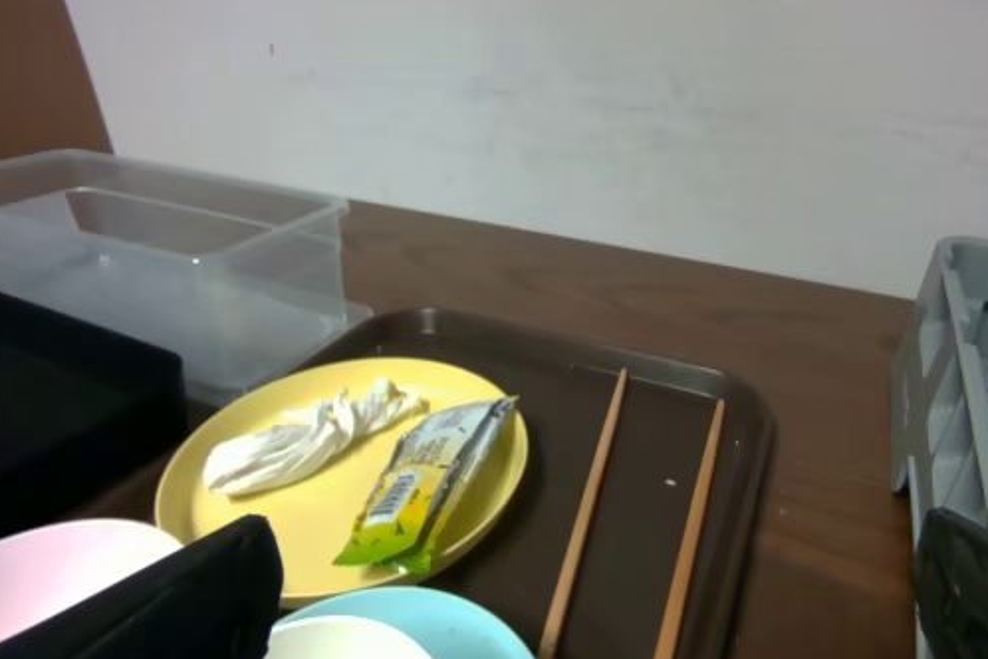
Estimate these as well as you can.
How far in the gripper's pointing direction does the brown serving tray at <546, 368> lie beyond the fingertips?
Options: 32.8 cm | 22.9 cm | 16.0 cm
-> 32.8 cm
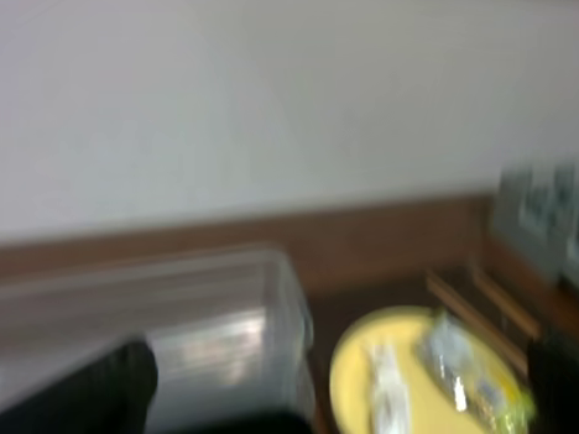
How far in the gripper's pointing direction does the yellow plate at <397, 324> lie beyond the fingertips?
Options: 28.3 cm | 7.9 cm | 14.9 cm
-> 28.3 cm
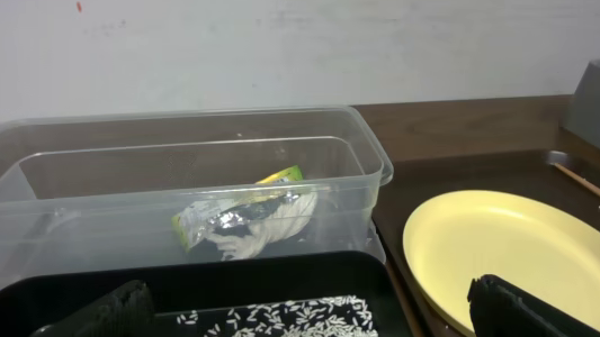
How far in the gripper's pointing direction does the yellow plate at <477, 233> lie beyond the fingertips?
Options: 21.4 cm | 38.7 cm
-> 21.4 cm
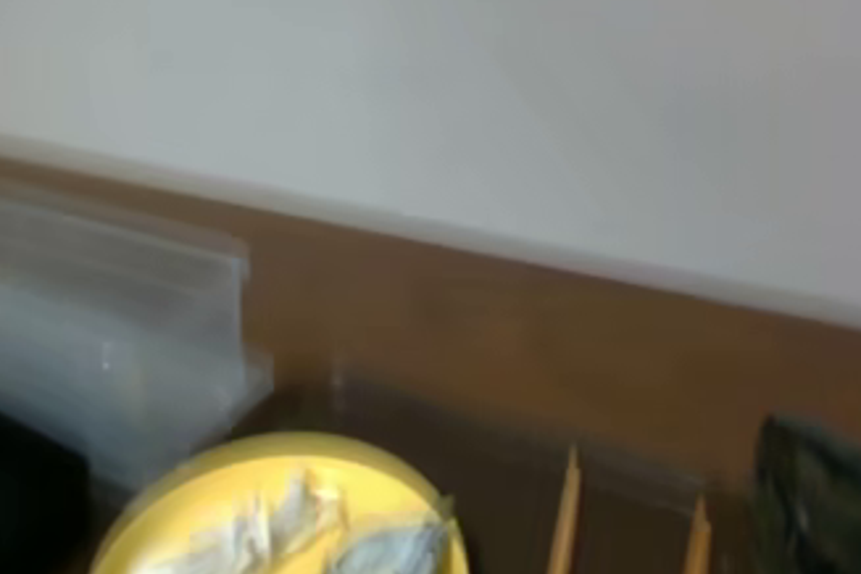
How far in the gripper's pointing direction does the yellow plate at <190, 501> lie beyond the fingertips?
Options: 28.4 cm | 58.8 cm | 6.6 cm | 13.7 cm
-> 28.4 cm
